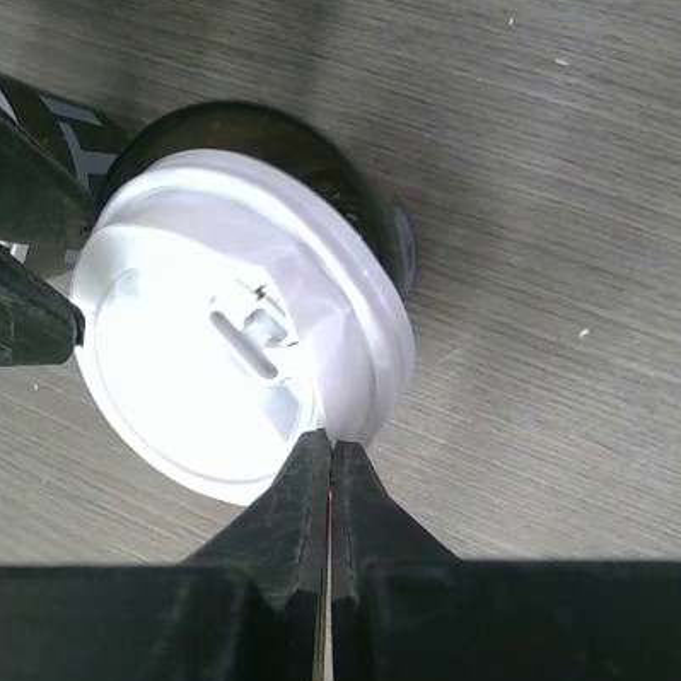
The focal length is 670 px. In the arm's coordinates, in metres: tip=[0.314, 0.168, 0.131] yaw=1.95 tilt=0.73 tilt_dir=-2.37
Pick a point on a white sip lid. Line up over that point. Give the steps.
White sip lid: pixel (246, 321)
Going straight down, the gripper lands at: (431, 366)
Gap right in the image ≈ -0.016 m
Gap up in the image ≈ 0.031 m
Image right, in the arm's axes = (cos(yaw), sin(yaw)) = (cos(1.95), sin(1.95)) = (-0.370, 0.929)
Image up, in the arm's axes = (-sin(yaw), cos(yaw)) = (-0.929, -0.370)
Move = gap right × image right + gap up × image up = -0.016 × (-0.370, 0.929) + 0.031 × (-0.929, -0.370) = (-0.023, -0.026) m
Goal = tip + move = (0.314, 0.168) + (-0.023, -0.026) = (0.291, 0.142) m
Distance to move = √((-0.023)² + (-0.026)²) = 0.035 m
Already lined up (within 0.02 m)? 0.035 ≥ 0.02, so no
